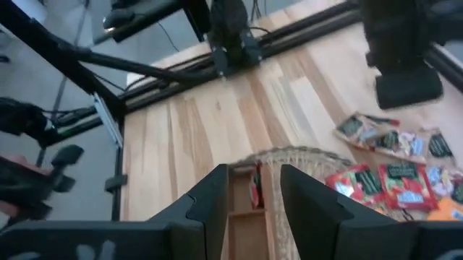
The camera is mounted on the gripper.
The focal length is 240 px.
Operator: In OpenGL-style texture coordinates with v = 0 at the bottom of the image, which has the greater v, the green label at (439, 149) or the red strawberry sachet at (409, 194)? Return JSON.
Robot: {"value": "the green label"}
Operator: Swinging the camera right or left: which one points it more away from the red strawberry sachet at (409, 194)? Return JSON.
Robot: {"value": "left"}
